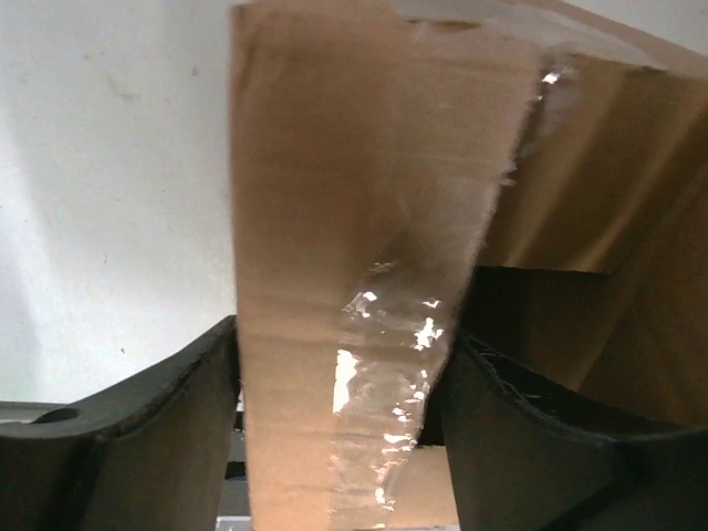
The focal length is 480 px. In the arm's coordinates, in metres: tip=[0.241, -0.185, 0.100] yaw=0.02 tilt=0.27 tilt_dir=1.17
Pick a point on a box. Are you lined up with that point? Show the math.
Box: at (657, 198)
Going straight down, the gripper lands at: (338, 323)
Gap right in the image ≈ 0.067 m
Gap up in the image ≈ 0.055 m
Image right, in the arm's axes = (cos(yaw), sin(yaw)) = (cos(0.02), sin(0.02)) = (1.000, 0.020)
Image up, in the arm's axes = (-sin(yaw), cos(yaw)) = (-0.020, 1.000)
Move = gap right * image right + gap up * image up = 0.067 * (1.000, 0.020) + 0.055 * (-0.020, 1.000) = (0.066, 0.056) m
Target = tip + move = (0.241, -0.185) + (0.066, 0.056) = (0.307, -0.129) m
Distance to move = sqrt(0.066^2 + 0.056^2) = 0.087 m
Lined up (within 0.02 m)? 0.087 >= 0.02, so no
